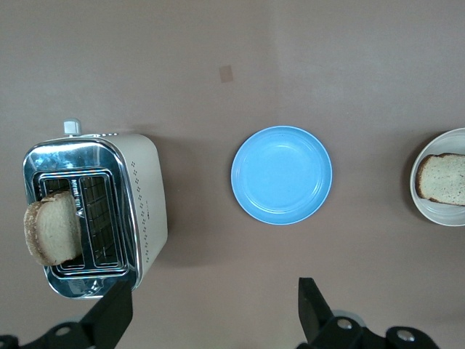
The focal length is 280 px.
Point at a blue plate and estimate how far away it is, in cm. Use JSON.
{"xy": [281, 172], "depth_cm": 56.8}
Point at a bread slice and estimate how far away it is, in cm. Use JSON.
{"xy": [52, 229], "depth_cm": 38.8}
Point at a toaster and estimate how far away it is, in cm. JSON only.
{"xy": [110, 171], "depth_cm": 39.5}
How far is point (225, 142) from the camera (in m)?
0.57
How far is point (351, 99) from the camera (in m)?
0.55
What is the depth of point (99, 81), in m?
0.55
